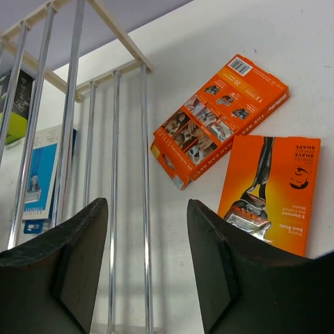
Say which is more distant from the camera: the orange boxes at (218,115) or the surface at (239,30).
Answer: The surface at (239,30).
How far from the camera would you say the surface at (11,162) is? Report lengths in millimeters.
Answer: 621 mm.
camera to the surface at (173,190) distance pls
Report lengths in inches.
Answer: 15.9 in.
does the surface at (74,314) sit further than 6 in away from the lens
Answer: No.
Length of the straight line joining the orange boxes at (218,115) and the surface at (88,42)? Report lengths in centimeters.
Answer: 39.1 cm.
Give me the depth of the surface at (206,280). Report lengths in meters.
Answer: 0.102 m.
